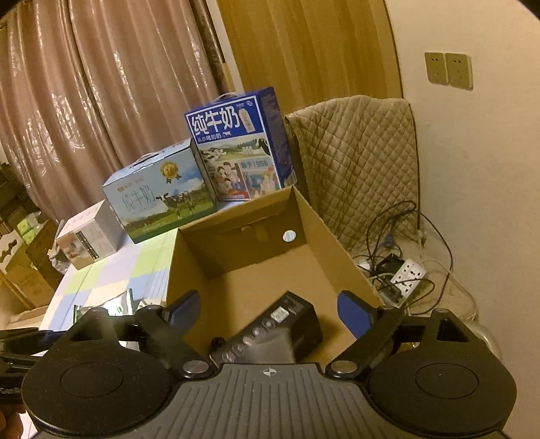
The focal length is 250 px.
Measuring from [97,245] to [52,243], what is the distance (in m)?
0.858

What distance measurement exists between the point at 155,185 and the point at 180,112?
37.12 inches

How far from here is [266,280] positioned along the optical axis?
44.5 centimetres

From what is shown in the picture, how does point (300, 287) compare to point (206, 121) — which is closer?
point (300, 287)

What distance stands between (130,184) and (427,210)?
3.077 ft

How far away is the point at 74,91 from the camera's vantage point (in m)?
1.030

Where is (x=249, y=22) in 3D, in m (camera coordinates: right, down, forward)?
(-0.049, -0.559, 0.496)

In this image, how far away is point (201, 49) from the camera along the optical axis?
108.1 cm

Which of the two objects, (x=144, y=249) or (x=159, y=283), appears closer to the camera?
(x=159, y=283)

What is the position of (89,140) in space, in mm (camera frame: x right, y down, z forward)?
(-1150, -602, 1247)

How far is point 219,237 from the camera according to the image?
436 millimetres

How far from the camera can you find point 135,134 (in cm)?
132.9

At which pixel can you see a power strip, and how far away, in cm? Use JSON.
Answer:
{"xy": [408, 274], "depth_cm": 63.9}

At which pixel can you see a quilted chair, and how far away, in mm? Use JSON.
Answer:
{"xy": [354, 162], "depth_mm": 698}

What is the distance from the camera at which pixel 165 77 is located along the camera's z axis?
1166 mm

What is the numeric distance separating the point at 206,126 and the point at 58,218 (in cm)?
166.8

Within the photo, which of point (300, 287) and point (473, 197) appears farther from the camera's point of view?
point (473, 197)

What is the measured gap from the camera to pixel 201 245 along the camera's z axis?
0.436 m

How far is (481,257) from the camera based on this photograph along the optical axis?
529mm
